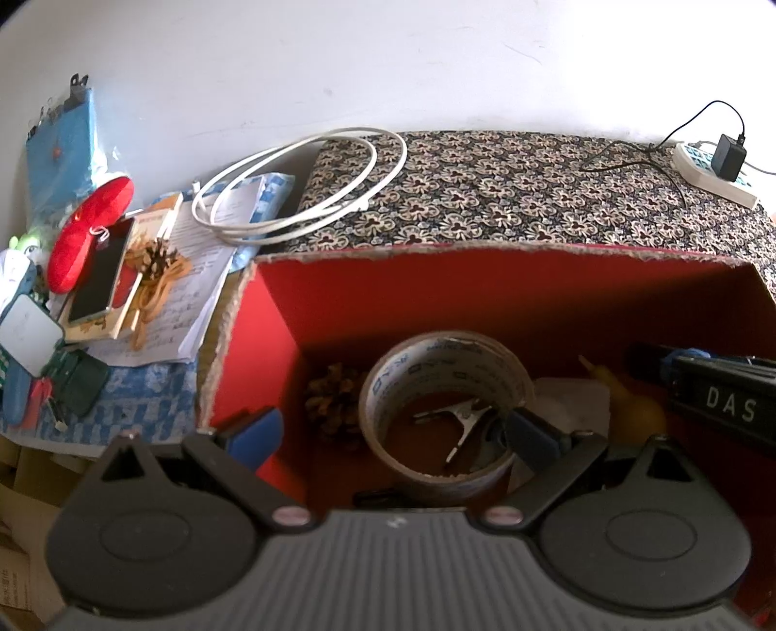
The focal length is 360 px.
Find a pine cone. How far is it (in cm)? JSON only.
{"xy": [335, 403], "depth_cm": 21.7}
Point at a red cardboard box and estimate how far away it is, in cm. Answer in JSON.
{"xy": [485, 301], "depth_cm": 18.0}
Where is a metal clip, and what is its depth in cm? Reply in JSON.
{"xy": [466, 419], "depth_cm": 22.0}
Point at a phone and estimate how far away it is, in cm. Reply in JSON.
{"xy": [102, 272], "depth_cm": 33.0}
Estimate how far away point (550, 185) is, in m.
0.390
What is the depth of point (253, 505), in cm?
6.1
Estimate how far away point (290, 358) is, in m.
0.201
